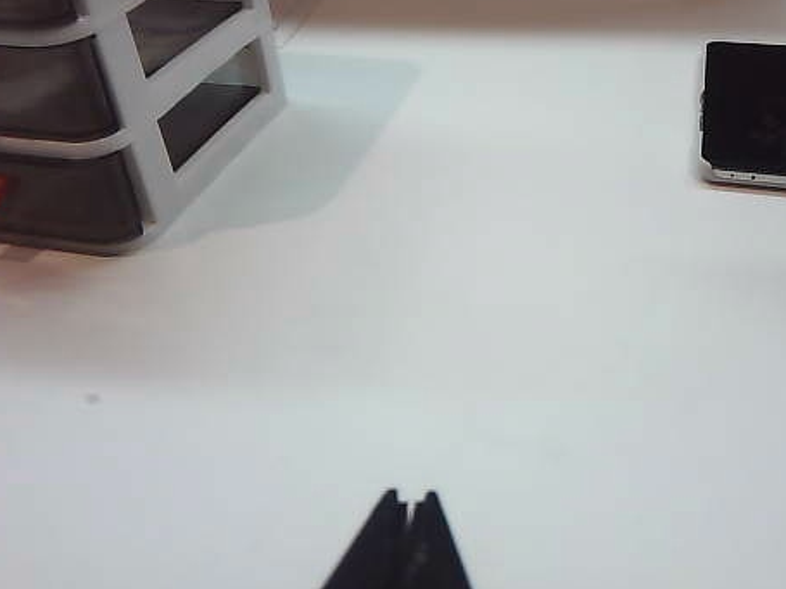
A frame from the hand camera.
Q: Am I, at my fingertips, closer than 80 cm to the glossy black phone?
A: yes
